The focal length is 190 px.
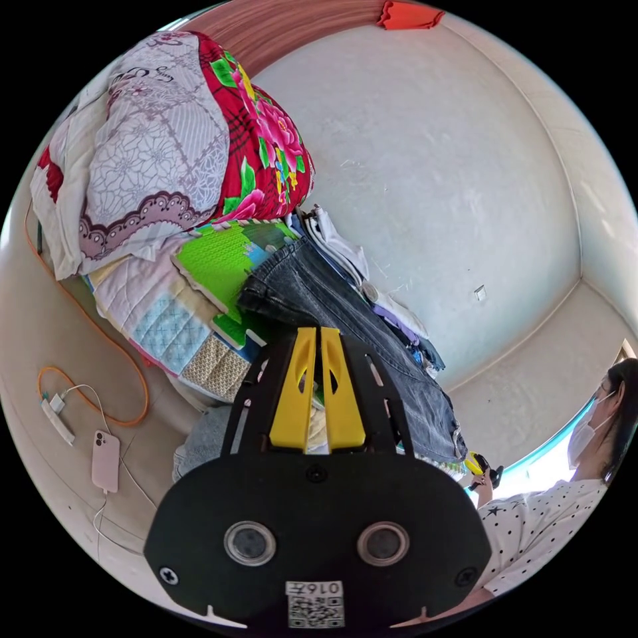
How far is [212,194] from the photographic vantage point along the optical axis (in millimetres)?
225

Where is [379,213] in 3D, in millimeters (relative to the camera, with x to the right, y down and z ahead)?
(377, -750, 1098)

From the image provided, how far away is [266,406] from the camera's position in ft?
0.235

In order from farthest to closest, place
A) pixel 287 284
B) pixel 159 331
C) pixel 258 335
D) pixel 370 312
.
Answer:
pixel 370 312 → pixel 287 284 → pixel 258 335 → pixel 159 331

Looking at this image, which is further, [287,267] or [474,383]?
[474,383]

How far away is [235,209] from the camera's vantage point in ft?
1.018

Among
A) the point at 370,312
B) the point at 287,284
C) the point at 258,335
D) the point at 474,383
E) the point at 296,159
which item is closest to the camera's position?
the point at 258,335

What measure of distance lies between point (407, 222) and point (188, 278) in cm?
134.7

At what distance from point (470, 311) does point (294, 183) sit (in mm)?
1801

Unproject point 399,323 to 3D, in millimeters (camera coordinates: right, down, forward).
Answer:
(491, -13, 1154)

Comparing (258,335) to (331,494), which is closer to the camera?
(331,494)

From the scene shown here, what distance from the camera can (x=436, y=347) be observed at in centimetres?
174.4

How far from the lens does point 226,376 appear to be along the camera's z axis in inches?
10.75

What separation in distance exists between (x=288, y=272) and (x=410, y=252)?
1150 millimetres

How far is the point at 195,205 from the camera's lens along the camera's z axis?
0.673 ft

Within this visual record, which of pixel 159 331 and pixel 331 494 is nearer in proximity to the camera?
pixel 331 494

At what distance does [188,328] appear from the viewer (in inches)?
9.52

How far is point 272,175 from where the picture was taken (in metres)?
0.406

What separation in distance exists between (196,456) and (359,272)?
0.909 meters

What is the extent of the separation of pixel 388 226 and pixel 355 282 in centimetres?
59.5

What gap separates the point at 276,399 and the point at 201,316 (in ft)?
0.822

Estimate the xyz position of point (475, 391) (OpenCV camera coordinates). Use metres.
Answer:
(1.928, 0.820, 1.830)

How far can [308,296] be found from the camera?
0.506 meters
